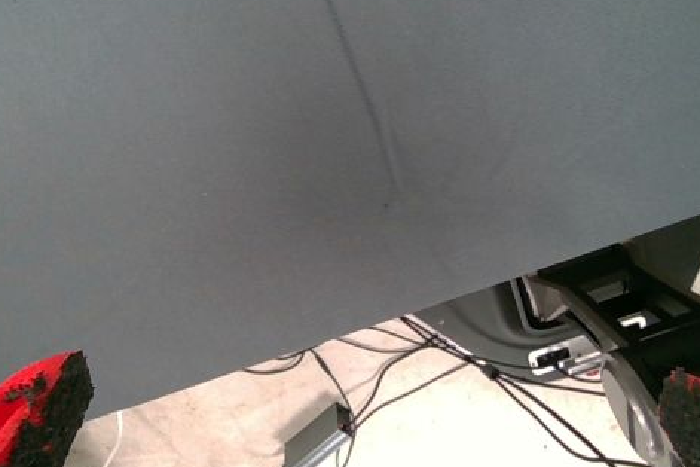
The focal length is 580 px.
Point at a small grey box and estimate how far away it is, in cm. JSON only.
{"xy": [329, 432], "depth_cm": 149.6}
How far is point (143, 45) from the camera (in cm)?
24.1
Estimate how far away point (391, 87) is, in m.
0.26
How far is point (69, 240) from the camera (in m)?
0.28
